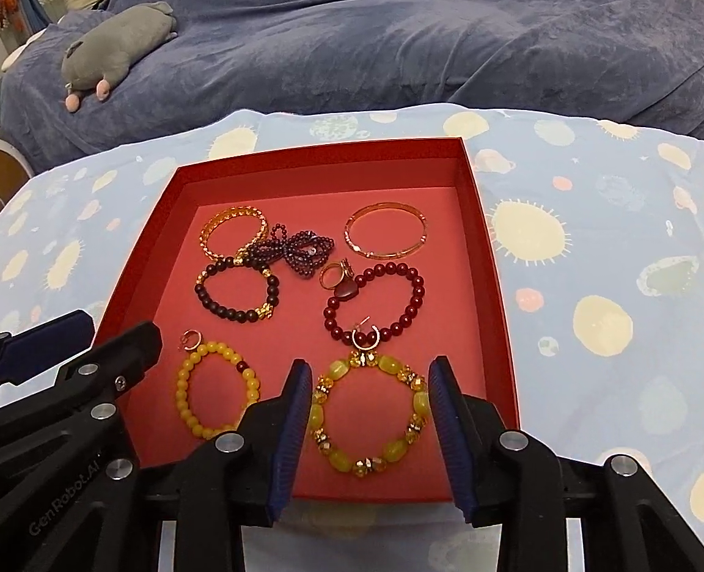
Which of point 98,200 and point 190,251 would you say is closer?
point 190,251

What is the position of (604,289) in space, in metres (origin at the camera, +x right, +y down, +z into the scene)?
(0.177, 0.003, 0.224)

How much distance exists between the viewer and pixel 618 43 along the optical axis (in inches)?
23.16

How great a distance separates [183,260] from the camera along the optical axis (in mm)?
295

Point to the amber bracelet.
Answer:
(363,410)

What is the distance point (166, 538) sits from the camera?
0.561 ft

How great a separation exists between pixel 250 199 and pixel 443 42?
0.612 meters

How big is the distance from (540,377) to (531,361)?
0.012 m

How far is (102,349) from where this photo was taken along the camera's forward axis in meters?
0.108

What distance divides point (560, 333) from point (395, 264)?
119mm

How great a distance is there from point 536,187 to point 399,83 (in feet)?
1.788

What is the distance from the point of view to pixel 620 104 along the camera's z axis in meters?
0.635

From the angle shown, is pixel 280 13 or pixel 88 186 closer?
pixel 88 186

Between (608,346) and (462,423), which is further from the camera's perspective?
(608,346)

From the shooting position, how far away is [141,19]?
825mm

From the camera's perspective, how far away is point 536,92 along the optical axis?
67.7 cm

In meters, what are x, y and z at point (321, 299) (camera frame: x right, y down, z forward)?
(-0.020, 0.009, 0.254)

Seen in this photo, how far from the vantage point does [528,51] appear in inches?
24.80
